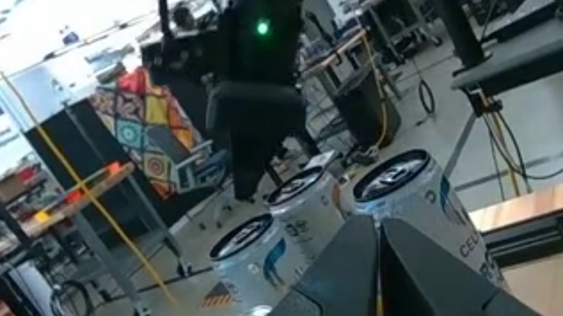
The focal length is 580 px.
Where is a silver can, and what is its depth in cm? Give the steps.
Location: (258, 260)
Edge pixels: (227, 288), (287, 237)
Apparent span = sqrt((287 - 227)^2 + (288 - 237)^2) = 79 px
Actual span: about 5.2 cm
Distance = focal length * actual span / apparent span = 580 * 5.2 / 79 = 38.2 cm
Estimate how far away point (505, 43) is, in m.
1.193
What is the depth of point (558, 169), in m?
2.810
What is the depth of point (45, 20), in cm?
472.1
